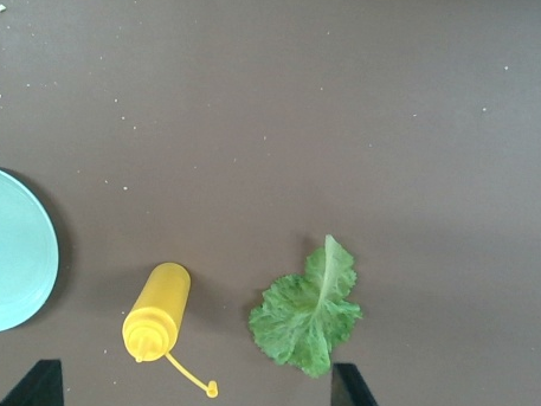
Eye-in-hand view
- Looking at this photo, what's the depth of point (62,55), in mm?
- Its depth is about 467 millimeters.
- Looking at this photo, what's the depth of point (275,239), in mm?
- Its depth is about 513 millimeters.
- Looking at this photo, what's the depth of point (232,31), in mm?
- Its depth is about 470 millimeters.
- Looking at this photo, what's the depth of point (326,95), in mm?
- Its depth is about 486 millimeters.
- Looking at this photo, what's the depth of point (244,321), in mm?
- Its depth is about 530 millimeters.
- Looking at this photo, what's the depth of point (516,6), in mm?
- Its depth is about 477 millimeters.
